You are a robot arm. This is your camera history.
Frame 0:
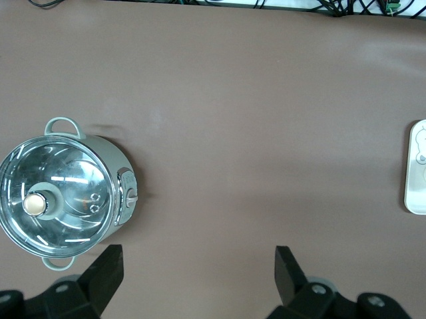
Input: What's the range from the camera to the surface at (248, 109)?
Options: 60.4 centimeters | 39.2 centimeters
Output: 60.4 centimeters
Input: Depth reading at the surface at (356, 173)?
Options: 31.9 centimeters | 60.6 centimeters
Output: 60.6 centimeters
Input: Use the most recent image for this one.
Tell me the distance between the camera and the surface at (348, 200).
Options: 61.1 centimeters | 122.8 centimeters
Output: 61.1 centimeters
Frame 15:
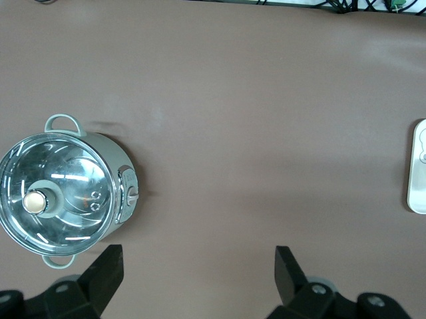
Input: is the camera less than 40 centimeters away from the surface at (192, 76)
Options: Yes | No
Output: No
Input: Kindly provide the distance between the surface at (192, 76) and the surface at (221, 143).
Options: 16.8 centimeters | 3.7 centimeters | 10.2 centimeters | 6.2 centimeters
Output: 16.8 centimeters
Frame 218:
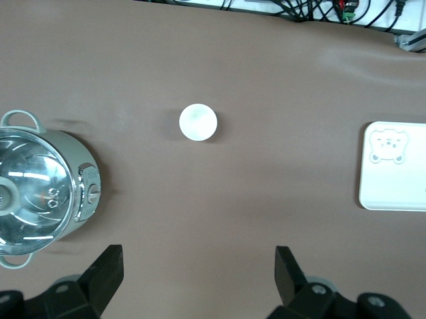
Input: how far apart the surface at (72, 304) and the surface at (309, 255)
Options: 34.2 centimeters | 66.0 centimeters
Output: 66.0 centimeters
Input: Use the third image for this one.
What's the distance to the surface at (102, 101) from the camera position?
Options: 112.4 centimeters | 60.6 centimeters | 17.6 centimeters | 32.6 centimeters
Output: 60.6 centimeters
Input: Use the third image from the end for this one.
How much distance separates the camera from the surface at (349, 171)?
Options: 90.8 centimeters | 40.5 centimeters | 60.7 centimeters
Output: 60.7 centimeters
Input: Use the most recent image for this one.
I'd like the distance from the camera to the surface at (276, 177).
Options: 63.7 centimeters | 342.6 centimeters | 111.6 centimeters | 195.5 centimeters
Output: 63.7 centimeters
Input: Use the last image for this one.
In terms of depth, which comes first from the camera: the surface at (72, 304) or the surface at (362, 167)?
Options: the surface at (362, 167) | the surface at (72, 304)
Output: the surface at (72, 304)
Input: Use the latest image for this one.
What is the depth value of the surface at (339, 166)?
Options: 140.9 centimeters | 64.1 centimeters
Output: 64.1 centimeters
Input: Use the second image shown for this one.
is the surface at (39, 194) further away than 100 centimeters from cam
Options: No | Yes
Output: No
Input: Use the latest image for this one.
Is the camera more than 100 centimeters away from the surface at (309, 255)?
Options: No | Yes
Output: No
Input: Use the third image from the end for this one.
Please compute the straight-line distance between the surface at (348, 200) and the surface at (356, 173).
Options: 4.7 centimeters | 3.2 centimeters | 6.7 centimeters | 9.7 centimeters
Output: 6.7 centimeters
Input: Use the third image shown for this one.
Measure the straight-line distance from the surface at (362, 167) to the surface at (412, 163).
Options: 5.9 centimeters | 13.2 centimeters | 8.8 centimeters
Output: 13.2 centimeters
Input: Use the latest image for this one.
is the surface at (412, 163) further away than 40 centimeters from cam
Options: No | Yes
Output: Yes
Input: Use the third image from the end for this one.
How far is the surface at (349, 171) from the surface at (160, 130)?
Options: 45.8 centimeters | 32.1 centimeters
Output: 45.8 centimeters
